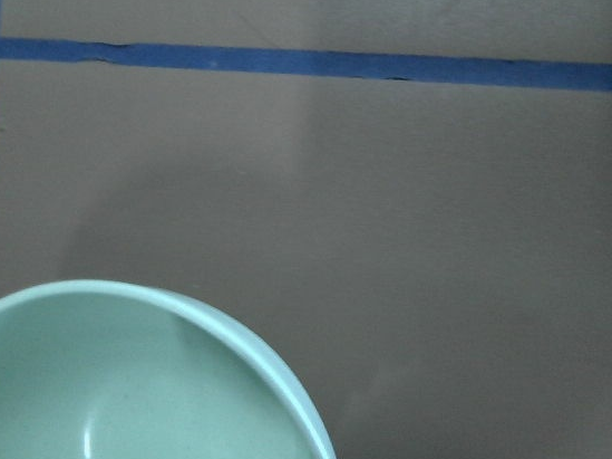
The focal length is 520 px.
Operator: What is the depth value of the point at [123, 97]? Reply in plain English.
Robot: 23.0 centimetres, roughly.
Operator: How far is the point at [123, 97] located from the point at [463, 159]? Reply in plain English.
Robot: 15.0 centimetres
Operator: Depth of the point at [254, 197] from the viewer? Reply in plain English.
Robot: 22.0 centimetres, roughly.
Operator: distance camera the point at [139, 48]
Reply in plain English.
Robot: I'd estimate 22.7 centimetres.
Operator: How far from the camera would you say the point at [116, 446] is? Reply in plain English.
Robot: Looks like 19.1 centimetres.
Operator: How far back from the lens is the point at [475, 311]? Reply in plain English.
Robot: Maybe 20.6 centimetres.
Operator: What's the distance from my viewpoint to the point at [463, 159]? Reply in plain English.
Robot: Roughly 20.4 centimetres from the viewpoint.
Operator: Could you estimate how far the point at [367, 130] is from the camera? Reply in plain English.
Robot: Roughly 21.0 centimetres from the viewpoint.
